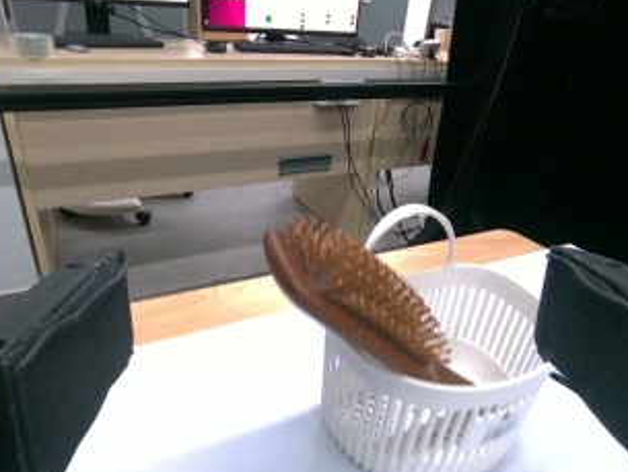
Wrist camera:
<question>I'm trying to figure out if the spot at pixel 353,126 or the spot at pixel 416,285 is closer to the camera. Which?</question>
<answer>The spot at pixel 416,285</answer>
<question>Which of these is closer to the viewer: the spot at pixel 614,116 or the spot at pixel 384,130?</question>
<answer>The spot at pixel 614,116</answer>
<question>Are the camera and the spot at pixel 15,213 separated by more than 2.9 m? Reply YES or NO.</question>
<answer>NO</answer>
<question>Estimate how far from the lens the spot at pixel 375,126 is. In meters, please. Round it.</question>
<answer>About 1.7 m</answer>
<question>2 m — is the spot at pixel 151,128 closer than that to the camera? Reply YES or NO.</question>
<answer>YES</answer>
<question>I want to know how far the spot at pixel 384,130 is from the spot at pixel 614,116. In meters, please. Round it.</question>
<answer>About 0.7 m</answer>
